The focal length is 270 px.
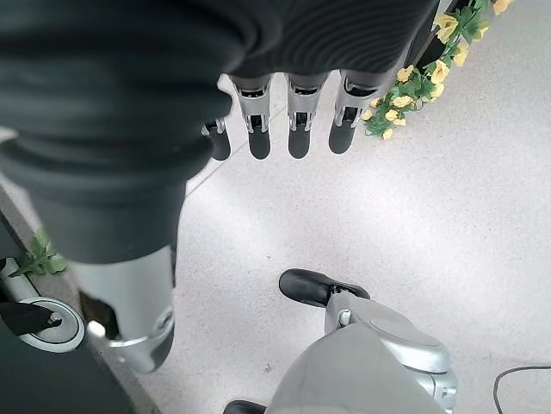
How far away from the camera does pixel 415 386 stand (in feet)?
0.469

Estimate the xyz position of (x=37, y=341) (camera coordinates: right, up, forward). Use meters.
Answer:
(-0.444, -0.238, 0.534)

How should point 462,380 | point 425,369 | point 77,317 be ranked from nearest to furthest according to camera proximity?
1. point 425,369
2. point 462,380
3. point 77,317

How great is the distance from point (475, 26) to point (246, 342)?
652mm

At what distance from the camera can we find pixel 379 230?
1.886 ft

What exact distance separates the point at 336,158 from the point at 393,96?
15.5 centimetres

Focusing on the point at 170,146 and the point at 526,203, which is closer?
the point at 170,146

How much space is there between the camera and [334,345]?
186mm

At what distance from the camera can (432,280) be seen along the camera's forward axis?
0.551m

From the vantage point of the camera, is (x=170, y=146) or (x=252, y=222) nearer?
(x=170, y=146)

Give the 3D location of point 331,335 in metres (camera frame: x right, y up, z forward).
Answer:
(0.056, -0.094, 0.224)

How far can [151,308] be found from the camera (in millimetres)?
74

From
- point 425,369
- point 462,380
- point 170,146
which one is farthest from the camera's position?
point 462,380

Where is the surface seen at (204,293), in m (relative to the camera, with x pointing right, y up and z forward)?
(-0.130, -0.162, 0.601)

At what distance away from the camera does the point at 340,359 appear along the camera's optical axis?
0.161 meters

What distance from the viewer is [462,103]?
58.7 cm

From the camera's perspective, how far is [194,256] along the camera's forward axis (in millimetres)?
614

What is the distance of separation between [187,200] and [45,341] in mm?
398

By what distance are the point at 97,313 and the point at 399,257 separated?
59.2 centimetres

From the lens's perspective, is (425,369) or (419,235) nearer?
(425,369)

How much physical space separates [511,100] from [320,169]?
42.5 centimetres

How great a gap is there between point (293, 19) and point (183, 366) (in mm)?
659

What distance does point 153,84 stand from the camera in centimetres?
4.7
